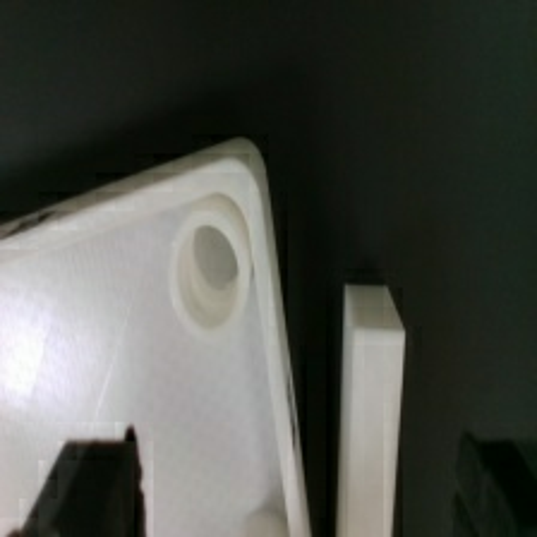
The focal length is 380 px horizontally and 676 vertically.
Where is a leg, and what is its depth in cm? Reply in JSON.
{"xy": [367, 396], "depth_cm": 16.2}
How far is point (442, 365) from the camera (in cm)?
18.8
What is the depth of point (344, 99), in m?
0.168
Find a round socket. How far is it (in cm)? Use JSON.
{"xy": [212, 260], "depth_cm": 17.7}
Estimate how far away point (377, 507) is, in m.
0.171
